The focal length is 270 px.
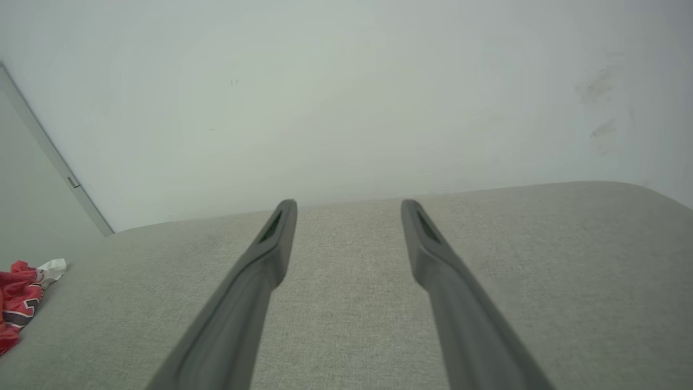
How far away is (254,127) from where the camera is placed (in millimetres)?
629

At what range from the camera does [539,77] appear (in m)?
0.502

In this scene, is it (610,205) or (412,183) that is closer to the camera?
(610,205)

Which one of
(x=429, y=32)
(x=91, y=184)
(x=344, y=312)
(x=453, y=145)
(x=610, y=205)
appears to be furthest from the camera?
(x=91, y=184)

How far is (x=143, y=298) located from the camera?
346mm

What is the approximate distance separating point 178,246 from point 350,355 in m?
0.384

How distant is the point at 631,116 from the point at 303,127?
69.3 cm

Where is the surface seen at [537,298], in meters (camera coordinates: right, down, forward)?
(0.180, 0.099, 0.240)

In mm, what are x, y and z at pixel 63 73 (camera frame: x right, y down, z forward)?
(-726, -305, 632)

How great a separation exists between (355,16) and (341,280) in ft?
1.575

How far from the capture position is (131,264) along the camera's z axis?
439 mm

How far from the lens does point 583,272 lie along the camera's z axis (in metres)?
0.255

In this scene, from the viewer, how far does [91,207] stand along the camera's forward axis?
0.827m

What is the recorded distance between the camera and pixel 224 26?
1.767ft

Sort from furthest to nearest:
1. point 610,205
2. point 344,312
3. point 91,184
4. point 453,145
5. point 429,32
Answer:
point 91,184
point 453,145
point 429,32
point 610,205
point 344,312

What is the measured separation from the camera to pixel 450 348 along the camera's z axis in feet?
0.208

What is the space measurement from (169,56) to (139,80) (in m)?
0.111

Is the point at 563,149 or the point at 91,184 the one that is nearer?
the point at 563,149

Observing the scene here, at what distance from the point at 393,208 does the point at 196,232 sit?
38.0 cm

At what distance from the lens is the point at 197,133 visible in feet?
2.160

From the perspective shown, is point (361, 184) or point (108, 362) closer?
point (108, 362)

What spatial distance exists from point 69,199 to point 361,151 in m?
0.915

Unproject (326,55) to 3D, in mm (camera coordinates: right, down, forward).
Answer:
(-38, -281, 537)
